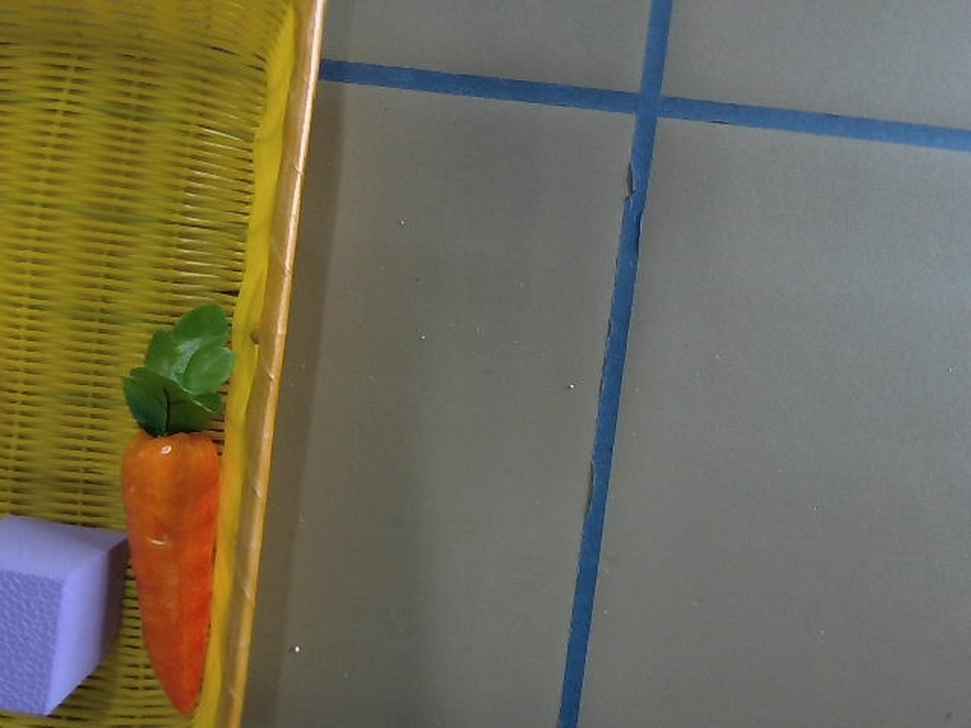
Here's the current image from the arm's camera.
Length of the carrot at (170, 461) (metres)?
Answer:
0.162 metres
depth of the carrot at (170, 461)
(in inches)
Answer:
12.1 inches
